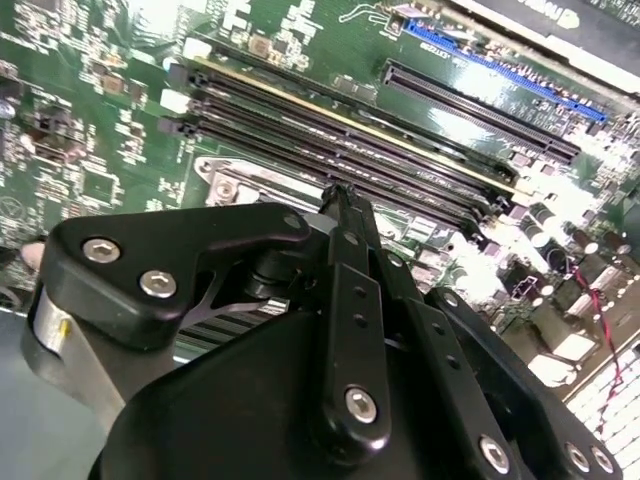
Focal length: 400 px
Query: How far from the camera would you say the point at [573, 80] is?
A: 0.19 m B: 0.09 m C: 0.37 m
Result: B
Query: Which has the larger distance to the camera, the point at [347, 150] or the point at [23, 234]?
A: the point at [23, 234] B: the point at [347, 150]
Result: A
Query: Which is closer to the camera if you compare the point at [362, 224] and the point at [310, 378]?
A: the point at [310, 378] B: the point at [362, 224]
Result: A
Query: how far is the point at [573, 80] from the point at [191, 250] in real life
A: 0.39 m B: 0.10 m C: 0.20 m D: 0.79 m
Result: B
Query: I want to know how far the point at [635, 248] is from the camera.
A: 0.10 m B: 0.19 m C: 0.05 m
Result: B
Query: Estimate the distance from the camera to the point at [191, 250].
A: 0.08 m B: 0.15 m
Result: A
